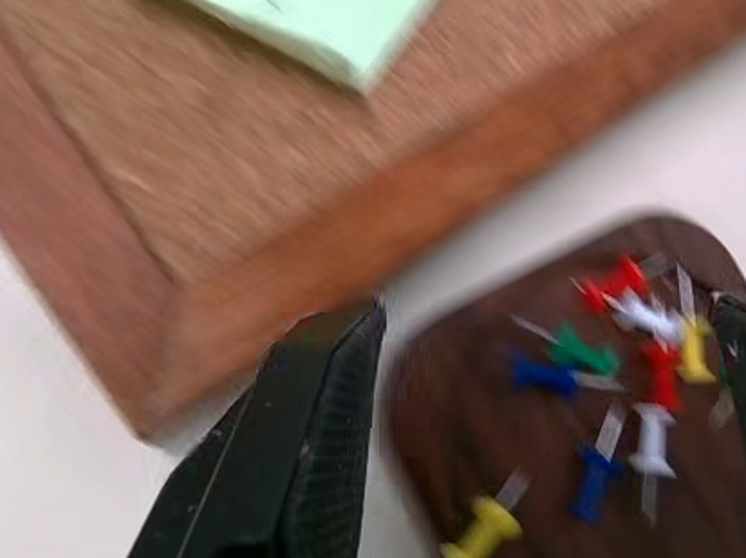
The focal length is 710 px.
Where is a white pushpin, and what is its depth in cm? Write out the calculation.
Position in the image: (651, 463)
Edges: (649, 403), (653, 522)
Apparent span = √((653 - 649)² + (522 - 403)²) = 119 px
True span ≈ 2.4 cm
Depth = focal length × true span / apparent span = 710 × 2.4 / 119 = 14.3 cm
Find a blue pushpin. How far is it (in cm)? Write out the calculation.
Position in the image: (602, 466)
Edges: (590, 521), (609, 409)
Apparent span = √((609 - 590)² + (521 - 409)²) = 114 px
True span ≈ 2.3 cm
Depth = focal length × true span / apparent span = 710 × 2.3 / 114 = 14.3 cm
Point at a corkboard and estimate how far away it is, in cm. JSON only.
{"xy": [188, 192], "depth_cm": 13.0}
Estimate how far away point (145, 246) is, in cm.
12.4
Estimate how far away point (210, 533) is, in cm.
6.0
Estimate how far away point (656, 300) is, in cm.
15.6
